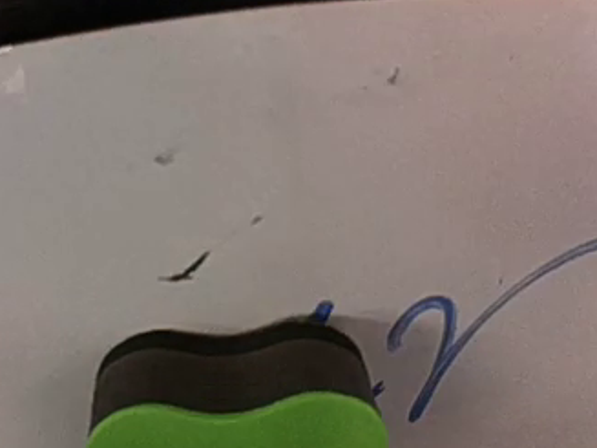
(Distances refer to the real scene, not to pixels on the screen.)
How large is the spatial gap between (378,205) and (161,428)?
0.128 ft

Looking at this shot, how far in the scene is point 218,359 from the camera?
0.080m

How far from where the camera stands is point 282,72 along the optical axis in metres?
0.068

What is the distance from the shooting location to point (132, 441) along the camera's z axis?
0.069 m

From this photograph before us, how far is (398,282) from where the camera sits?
88 millimetres

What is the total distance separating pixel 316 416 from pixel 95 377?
0.033 meters

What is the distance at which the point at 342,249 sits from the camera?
0.083 meters

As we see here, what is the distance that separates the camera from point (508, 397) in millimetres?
110

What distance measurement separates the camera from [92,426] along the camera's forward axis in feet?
0.231

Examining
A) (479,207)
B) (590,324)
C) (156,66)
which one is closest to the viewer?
(156,66)

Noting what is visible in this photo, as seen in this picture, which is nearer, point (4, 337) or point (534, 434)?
point (4, 337)

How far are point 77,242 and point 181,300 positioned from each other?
16mm

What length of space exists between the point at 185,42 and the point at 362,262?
38 mm

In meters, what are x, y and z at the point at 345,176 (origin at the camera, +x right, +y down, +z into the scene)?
(0.006, -0.006, 0.077)

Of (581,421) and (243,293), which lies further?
(581,421)

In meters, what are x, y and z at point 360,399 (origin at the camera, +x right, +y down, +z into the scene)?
(0.008, 0.021, 0.072)

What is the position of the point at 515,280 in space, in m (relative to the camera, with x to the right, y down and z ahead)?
(0.034, 0.009, 0.095)

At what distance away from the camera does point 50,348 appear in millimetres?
79

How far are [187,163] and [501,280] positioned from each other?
0.052 metres

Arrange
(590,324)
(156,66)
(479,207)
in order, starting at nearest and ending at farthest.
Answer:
(156,66), (479,207), (590,324)

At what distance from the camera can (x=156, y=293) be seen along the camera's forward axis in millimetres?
79

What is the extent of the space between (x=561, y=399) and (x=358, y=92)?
8.2 centimetres
